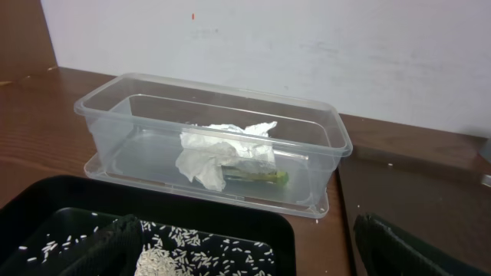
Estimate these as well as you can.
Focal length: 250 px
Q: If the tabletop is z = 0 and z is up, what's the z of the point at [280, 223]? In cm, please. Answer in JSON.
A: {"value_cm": 3.3}
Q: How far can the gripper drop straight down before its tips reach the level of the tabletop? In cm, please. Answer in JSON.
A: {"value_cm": 16.5}
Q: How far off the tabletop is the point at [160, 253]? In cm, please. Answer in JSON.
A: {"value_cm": 0.0}
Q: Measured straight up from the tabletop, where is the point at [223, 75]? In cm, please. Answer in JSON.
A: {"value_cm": 4.6}
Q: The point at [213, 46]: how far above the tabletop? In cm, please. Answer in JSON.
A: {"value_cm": 11.0}
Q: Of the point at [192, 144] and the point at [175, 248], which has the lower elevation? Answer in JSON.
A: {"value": "point at [175, 248]"}
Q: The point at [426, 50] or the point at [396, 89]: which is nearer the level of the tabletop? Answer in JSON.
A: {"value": "point at [396, 89]"}
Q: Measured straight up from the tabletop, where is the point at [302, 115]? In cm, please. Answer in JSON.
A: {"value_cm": 7.8}
